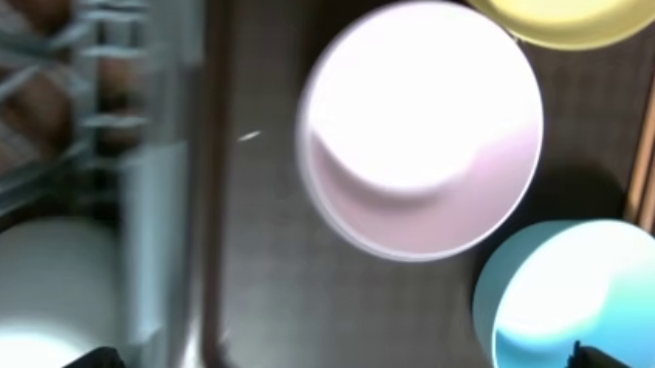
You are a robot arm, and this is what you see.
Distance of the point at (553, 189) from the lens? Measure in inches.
12.0
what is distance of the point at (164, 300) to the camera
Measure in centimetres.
17.9
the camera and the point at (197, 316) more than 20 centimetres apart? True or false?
True.
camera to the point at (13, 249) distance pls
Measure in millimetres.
210
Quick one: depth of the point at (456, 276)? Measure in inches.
11.8
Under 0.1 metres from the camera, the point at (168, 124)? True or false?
False.
